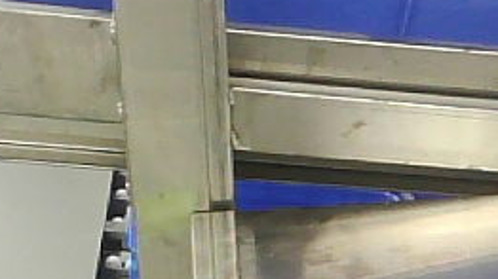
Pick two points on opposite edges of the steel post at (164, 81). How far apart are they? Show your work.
Real size ≈ 6.2 cm
Edges: (121, 84), (227, 77)
Apparent size = √((227 - 121)² + (84 - 77)²) = 106 px
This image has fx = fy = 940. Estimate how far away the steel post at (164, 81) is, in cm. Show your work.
Distance = focal length × real size / apparent size = 940 × 6.2 / 106 = 55.0 cm
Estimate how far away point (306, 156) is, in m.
0.606
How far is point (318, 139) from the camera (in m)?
0.599
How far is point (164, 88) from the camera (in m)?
0.546
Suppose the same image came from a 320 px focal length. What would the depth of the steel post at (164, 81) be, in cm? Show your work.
Distance = focal length × real size / apparent size = 320 × 6.2 / 106 = 18.7 cm
